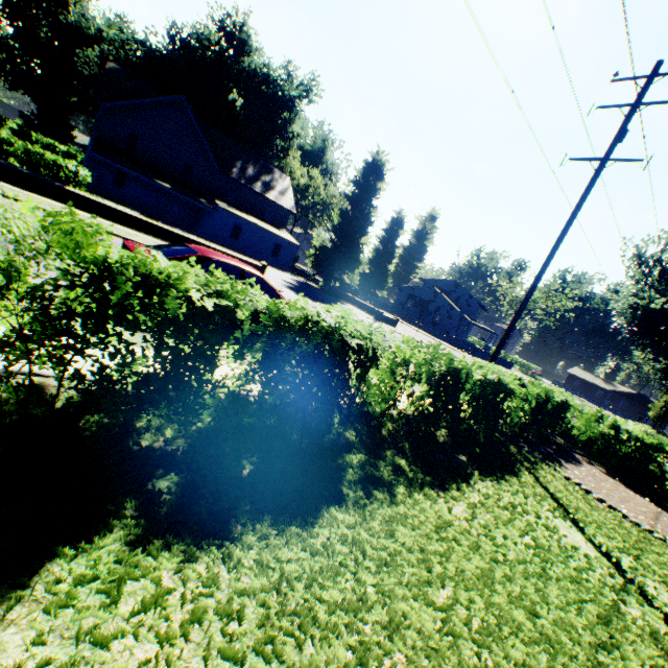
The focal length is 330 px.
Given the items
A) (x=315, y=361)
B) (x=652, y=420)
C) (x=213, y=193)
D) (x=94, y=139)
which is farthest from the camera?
(x=652, y=420)

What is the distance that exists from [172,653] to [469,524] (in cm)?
396

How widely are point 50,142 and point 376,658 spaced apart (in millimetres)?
65319

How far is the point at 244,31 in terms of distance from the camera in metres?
42.8

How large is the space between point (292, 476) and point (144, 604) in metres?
1.96

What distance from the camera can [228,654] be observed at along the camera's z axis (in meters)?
2.03

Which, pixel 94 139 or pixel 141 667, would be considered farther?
pixel 94 139

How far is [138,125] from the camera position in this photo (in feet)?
100

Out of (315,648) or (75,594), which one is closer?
(75,594)

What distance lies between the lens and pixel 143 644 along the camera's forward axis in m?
1.93

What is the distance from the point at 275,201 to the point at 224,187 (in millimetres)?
6068

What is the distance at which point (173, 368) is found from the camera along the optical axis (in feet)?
11.0

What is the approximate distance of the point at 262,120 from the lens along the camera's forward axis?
4528 cm

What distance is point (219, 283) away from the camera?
3445 mm

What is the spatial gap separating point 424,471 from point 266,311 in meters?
3.75

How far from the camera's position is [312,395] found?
4555 millimetres

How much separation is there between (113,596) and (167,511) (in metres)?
0.72

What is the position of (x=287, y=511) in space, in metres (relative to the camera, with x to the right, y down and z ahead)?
(-0.46, 1.76, 3.30)

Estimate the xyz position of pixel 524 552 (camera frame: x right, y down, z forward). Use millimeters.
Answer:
(2598, 2982, 4555)

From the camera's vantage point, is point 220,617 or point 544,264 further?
point 544,264

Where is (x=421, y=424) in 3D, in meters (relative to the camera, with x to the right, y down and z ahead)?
(1.79, 1.86, 6.87)

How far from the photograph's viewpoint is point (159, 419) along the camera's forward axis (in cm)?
379

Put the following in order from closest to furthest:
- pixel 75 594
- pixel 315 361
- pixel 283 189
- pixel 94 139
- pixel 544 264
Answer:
1. pixel 75 594
2. pixel 315 361
3. pixel 544 264
4. pixel 94 139
5. pixel 283 189
